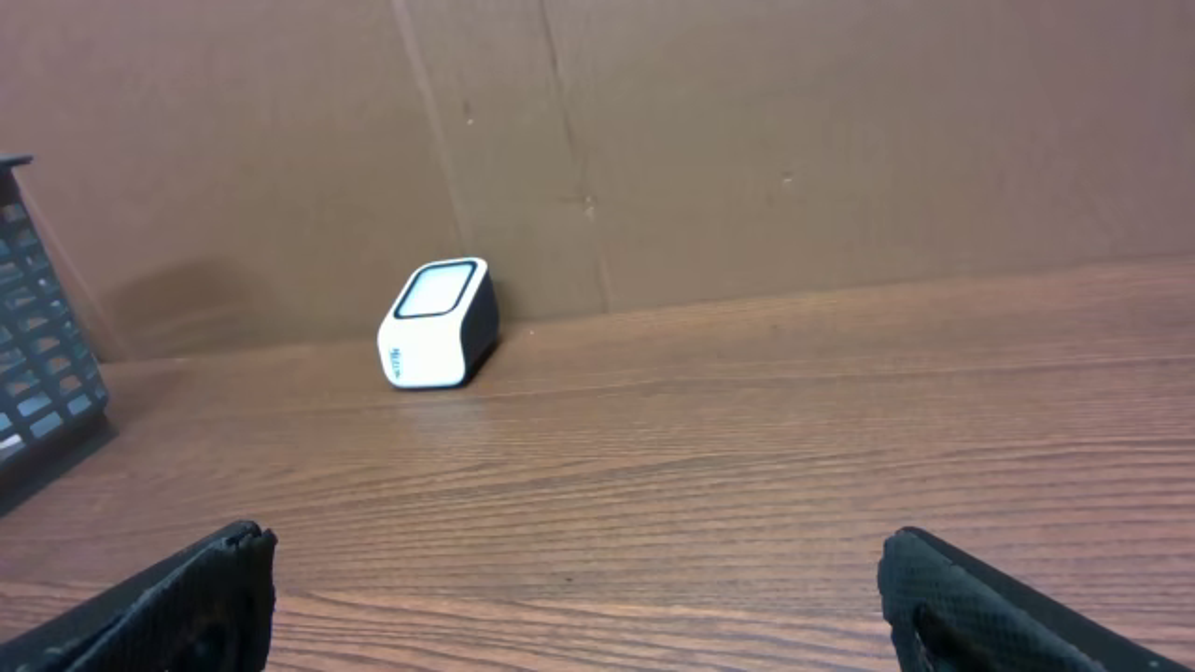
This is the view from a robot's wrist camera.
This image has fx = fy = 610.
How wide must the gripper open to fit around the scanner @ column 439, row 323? ~11.5cm
